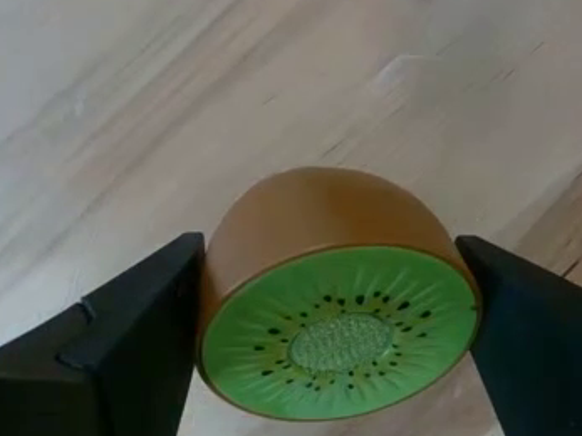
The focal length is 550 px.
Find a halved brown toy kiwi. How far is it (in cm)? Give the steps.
Pixel: (339, 302)
Opposite edges: (203, 288), (476, 302)
Size in the image = √((476 - 203)² + (302 - 288)²) = 273 px
Real size ≈ 4.5 cm
Depth = focal length × real size / size in the image = 550 × 4.5 / 273 = 9.1 cm
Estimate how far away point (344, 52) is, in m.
0.118
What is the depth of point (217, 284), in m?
0.086
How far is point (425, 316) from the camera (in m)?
0.090
